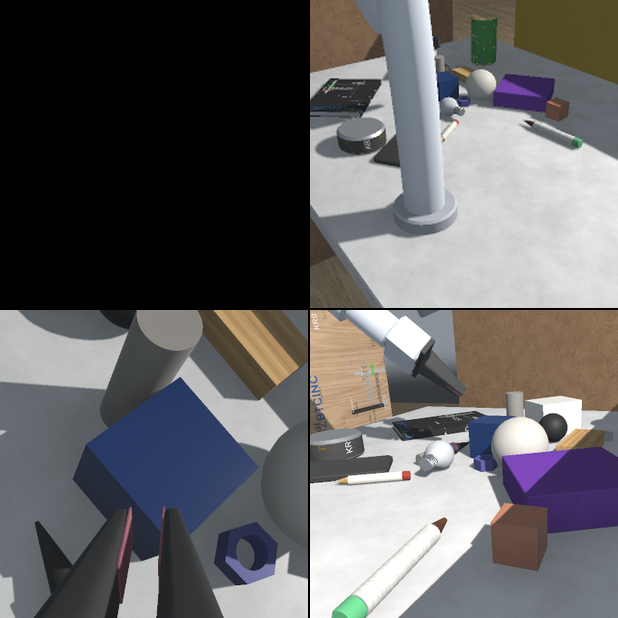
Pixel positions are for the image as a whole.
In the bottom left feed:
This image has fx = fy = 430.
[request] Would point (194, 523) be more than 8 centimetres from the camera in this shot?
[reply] Yes
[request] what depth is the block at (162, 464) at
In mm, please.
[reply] Approximately 162 millimetres
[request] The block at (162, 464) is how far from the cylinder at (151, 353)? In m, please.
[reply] Approximately 0.042 metres
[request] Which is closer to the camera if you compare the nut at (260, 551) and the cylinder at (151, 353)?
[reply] The cylinder
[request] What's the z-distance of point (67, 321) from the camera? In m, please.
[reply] Approximately 0.225 metres
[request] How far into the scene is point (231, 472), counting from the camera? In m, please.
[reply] Approximately 0.169 metres
